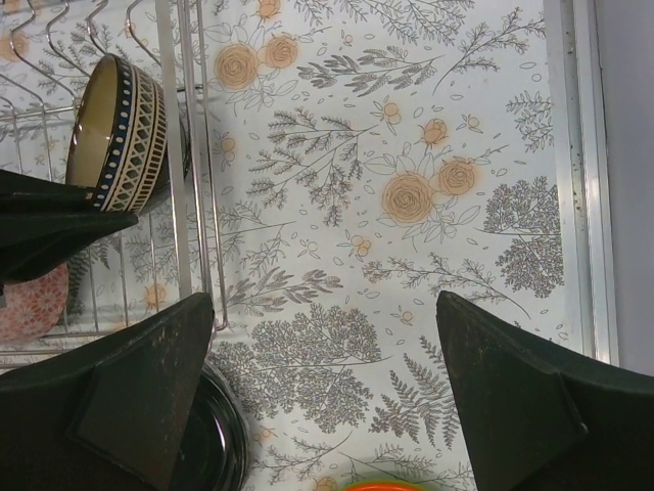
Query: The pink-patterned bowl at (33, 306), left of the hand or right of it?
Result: Left
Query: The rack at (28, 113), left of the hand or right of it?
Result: Left
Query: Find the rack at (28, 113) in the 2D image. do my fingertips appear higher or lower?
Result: Lower
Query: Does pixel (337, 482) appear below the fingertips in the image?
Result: Yes
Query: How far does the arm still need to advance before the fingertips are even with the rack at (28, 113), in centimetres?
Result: Approximately 25.4 cm
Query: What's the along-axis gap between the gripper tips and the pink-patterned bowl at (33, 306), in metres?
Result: Approximately 0.093 m
